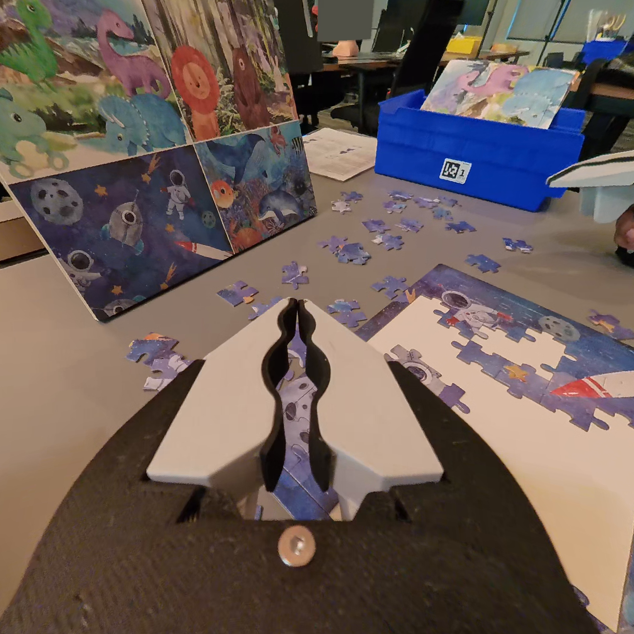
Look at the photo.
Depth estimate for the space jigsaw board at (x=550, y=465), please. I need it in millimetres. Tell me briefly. Its depth is about 198mm.
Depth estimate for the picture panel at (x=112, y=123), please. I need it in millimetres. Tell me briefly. Its depth is about 246mm.
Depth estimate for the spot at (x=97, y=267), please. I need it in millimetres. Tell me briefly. Its depth is about 247mm.
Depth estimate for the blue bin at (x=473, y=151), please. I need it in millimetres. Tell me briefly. Its depth is about 486mm.
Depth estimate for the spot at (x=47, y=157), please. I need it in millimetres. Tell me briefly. Its depth is about 218mm.
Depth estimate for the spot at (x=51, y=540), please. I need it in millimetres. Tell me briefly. Its depth is about 50mm.
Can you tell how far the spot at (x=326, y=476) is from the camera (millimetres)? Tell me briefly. Depth: 75mm.
